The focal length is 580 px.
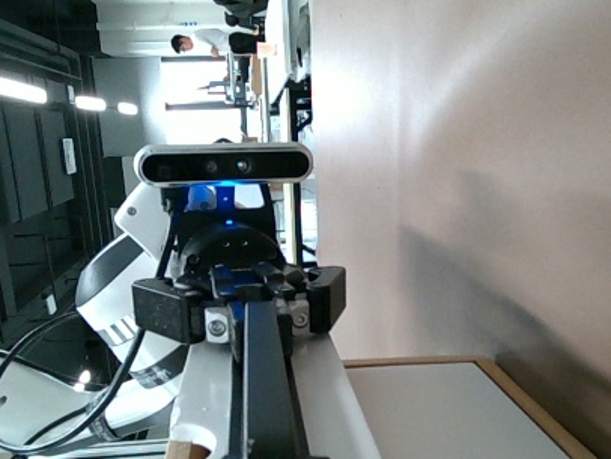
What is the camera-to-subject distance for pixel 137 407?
0.485m

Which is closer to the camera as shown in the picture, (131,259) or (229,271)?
(229,271)

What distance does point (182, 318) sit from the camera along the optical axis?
0.923 ft

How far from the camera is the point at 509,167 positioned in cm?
36.3

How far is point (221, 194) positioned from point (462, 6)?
9.13 inches

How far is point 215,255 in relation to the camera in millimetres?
319

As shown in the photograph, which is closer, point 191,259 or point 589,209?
point 589,209

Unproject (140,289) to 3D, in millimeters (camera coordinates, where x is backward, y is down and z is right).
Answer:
(-307, 32, -87)

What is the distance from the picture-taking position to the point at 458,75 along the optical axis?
0.449 meters

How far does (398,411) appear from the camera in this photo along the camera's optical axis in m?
0.323

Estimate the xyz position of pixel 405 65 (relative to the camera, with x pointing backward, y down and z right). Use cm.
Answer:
(-59.5, -16.3, 10.0)

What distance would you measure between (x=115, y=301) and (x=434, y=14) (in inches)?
13.69

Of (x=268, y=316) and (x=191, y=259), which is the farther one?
(x=191, y=259)

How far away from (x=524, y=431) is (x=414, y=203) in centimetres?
31.4

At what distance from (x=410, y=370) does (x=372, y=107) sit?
456mm

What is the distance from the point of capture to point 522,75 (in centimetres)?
34.0

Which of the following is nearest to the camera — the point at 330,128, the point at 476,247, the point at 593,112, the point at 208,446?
the point at 208,446

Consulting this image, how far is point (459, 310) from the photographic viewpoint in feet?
1.522

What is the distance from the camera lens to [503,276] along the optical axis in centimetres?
37.9

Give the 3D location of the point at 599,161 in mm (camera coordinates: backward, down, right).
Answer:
(-267, -31, 135)

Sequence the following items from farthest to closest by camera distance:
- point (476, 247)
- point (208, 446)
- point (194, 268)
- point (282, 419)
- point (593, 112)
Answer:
1. point (476, 247)
2. point (194, 268)
3. point (593, 112)
4. point (208, 446)
5. point (282, 419)

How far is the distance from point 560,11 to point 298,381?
223 mm

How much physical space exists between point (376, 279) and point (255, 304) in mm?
523
